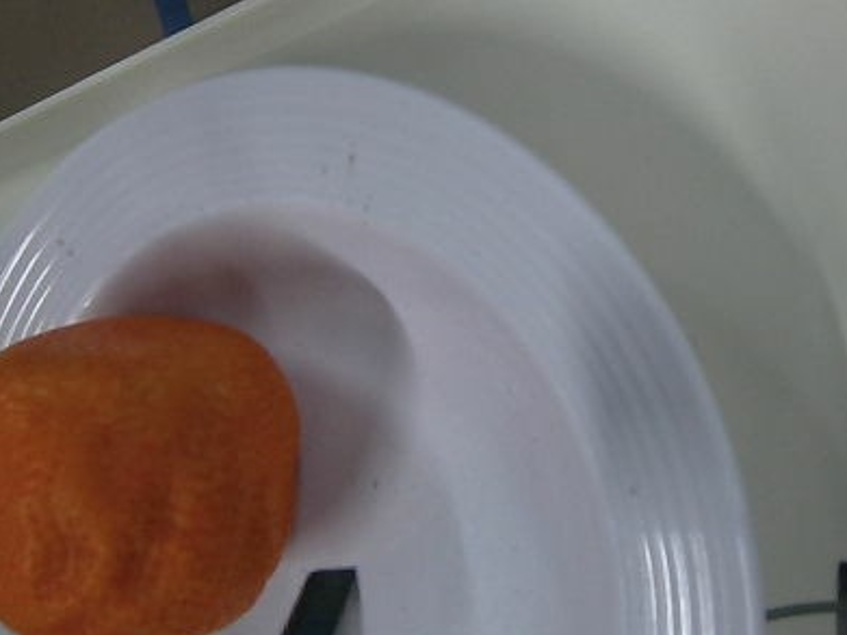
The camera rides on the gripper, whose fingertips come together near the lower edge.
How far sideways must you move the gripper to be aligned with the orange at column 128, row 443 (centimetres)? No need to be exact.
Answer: 9 centimetres to the left
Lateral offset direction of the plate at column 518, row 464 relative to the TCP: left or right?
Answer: Left
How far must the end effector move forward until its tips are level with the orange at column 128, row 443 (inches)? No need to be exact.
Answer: 2 inches
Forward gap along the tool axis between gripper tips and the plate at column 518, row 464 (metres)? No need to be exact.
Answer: 0.07 metres
